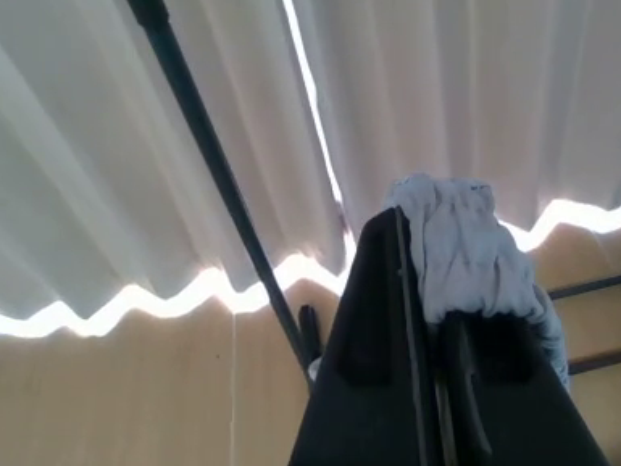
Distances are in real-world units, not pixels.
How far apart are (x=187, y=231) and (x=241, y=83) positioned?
370mm

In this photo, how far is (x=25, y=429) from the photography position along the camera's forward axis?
1.092 m

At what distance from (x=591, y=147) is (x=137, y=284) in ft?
3.340

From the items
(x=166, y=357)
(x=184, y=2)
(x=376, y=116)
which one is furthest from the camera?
(x=166, y=357)

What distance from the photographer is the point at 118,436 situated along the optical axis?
40.85 inches

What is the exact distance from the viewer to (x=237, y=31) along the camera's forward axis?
82.7cm

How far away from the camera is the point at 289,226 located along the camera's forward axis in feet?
3.676

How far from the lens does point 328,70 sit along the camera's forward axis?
868 millimetres

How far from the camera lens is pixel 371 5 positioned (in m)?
0.809

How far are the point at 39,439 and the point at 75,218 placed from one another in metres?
0.435

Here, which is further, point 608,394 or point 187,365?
point 187,365

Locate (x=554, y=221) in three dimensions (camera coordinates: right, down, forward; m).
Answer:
(0.543, -0.026, 1.113)

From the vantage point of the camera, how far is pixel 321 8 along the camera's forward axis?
80.2 centimetres

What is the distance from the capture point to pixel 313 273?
47.08 inches

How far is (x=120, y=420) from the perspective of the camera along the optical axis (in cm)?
105.8

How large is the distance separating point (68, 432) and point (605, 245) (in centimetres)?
115.7

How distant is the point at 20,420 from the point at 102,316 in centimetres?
25.0

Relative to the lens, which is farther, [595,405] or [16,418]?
[16,418]

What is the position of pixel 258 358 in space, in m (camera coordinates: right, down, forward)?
(-0.101, 0.255, 1.073)

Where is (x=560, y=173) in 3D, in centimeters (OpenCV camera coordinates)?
(52.9, -12.7, 105.8)

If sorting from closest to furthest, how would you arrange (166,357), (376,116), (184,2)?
1. (184,2)
2. (376,116)
3. (166,357)

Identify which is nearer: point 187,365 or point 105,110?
point 105,110

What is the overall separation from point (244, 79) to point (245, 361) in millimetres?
547
